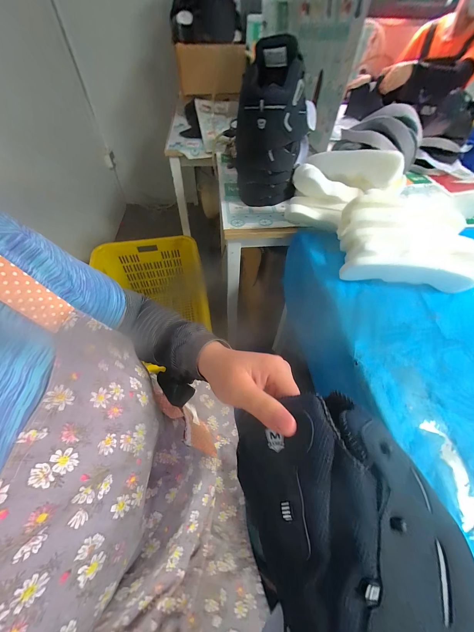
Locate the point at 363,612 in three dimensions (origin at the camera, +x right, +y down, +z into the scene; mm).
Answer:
(70, 164, 127)

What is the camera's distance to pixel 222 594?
0.367 metres

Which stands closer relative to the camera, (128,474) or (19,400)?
(19,400)

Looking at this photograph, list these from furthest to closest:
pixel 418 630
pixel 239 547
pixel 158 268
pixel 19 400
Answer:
pixel 158 268, pixel 239 547, pixel 19 400, pixel 418 630

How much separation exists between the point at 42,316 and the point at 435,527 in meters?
0.343

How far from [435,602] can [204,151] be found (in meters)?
1.171

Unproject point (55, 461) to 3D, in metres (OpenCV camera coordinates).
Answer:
(-0.143, 0.115, 0.182)

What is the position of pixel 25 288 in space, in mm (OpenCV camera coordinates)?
(-178, -23, 193)

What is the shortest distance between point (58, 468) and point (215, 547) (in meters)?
0.404

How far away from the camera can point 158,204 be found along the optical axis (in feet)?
6.336

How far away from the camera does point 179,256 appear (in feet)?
4.224

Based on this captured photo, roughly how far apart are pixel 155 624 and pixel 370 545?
413mm

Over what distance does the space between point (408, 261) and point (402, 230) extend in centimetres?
7.9

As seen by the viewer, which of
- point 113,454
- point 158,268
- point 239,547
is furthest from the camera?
point 158,268

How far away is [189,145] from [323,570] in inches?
47.68

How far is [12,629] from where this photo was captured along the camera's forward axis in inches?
5.66

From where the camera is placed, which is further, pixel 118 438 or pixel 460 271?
pixel 460 271

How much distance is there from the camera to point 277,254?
84.6 centimetres

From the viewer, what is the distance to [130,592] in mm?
295

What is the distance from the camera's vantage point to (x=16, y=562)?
0.495 feet

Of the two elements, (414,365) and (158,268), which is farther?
(158,268)

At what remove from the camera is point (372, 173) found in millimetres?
580

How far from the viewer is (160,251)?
124.8cm
